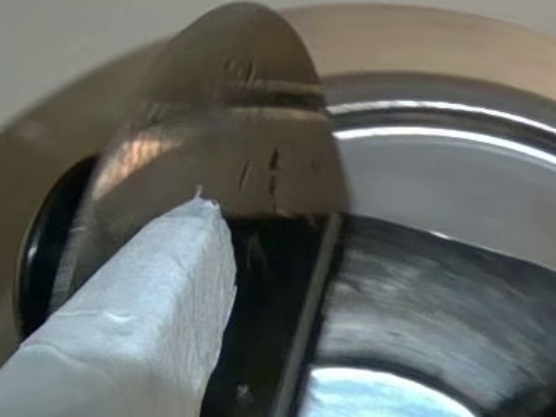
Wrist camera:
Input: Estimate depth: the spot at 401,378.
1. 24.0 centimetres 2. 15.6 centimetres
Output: 1.
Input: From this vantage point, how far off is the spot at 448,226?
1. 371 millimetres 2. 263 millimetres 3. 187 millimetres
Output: 2.
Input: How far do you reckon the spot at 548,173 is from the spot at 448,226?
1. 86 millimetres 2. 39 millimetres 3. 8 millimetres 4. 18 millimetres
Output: 2.
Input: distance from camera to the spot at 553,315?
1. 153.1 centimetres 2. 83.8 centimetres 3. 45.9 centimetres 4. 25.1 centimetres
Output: 4.
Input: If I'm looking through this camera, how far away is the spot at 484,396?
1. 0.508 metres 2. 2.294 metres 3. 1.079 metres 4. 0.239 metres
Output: 4.
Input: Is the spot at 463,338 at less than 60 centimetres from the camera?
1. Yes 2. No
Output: 1.
